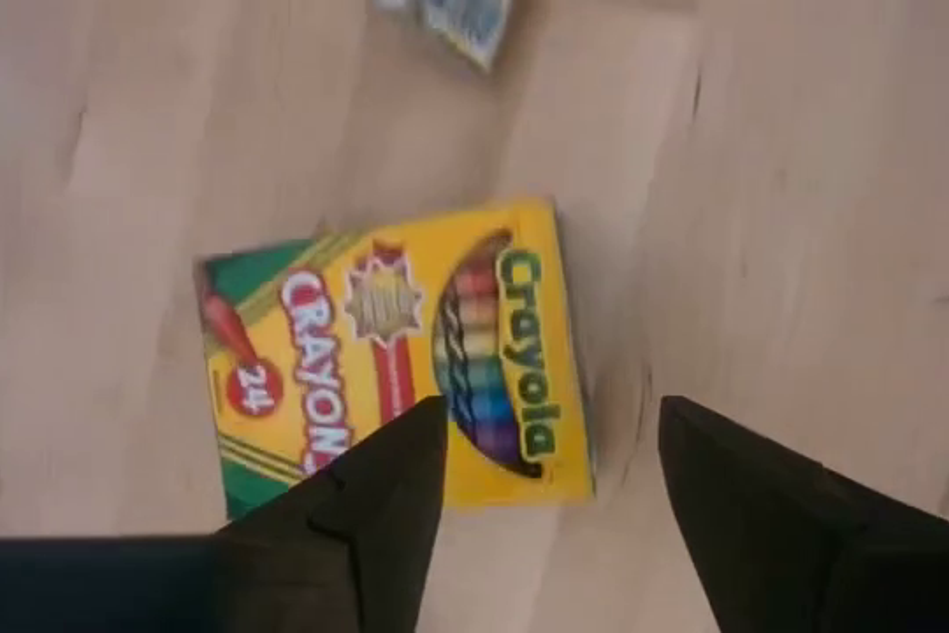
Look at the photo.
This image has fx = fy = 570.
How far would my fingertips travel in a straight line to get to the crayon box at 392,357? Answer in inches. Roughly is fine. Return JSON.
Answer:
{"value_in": 2}
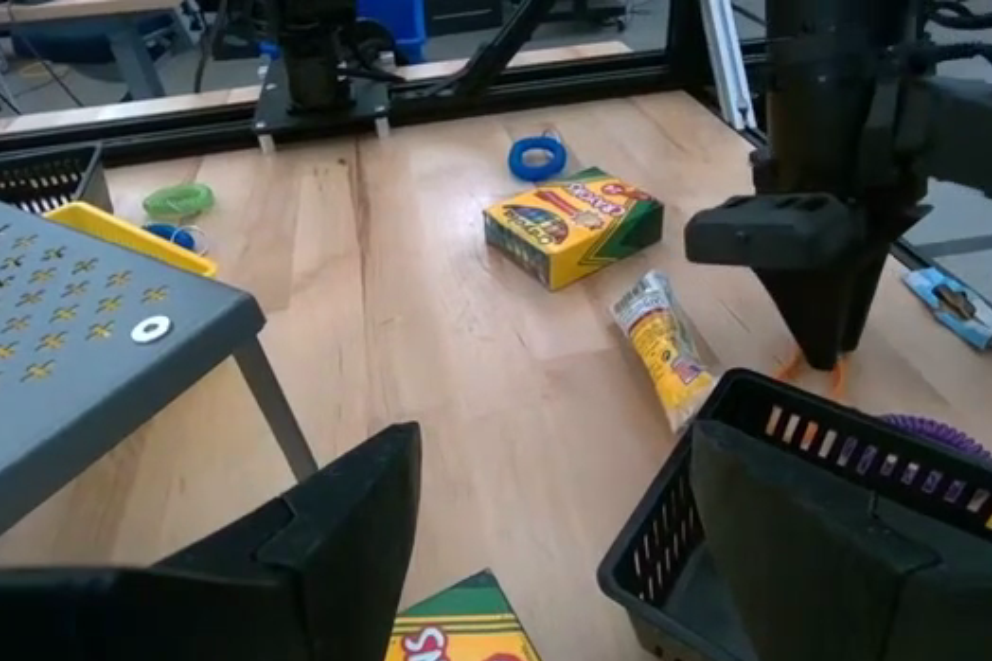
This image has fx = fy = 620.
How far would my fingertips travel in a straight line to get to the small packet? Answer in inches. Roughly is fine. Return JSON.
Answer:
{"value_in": 8}
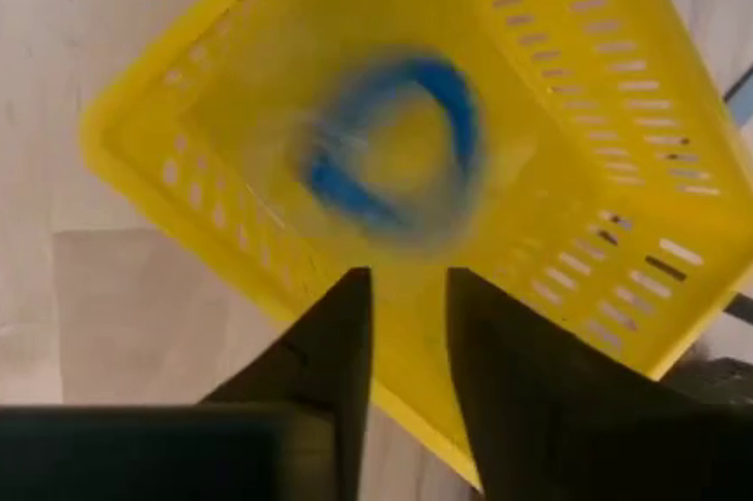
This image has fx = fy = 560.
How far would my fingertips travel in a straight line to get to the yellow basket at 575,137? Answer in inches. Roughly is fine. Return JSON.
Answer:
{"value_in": 4}
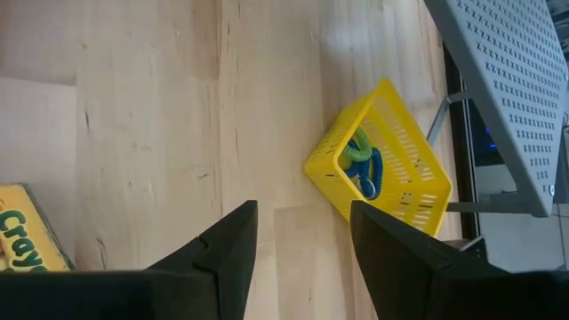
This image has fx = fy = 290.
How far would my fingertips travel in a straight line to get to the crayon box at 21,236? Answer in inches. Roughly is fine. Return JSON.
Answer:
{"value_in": 5}
